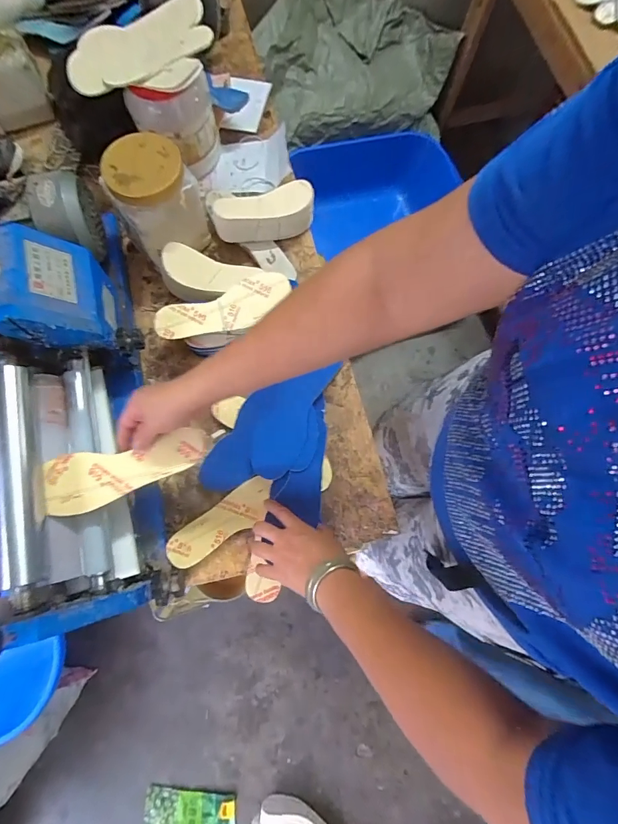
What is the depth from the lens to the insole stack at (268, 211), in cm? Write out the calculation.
Edges: (211, 221), (314, 195)
Real span parallel to the image plane ≈ 18.7 cm
Span in pixels = √((314 − 211)² + (221 − 195)²) = 106 px
Focal length ≈ 400 px
Depth = focal length × real span ÷ span in pixels = 400 × 18.7 ÷ 106 = 70.6 cm
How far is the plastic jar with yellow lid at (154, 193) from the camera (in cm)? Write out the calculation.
Edges: (135, 132), (201, 251)
Real span parallel to the image plane ≈ 22.3 cm
Span in pixels = √((201 − 135)² + (251 − 132)²) = 136 px
Depth = focal length × real span ÷ span in pixels = 400 × 22.3 ÷ 136 = 65.6 cm
